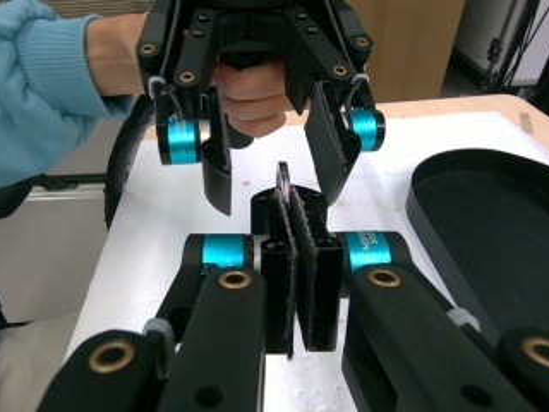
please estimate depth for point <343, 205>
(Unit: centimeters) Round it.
About 40 cm
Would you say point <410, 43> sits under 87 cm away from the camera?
No
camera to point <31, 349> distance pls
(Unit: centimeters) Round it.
About 42 cm
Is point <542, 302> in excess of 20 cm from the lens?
Yes
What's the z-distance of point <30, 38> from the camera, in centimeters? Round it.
About 26 cm
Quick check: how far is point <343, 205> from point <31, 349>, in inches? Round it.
About 16 in
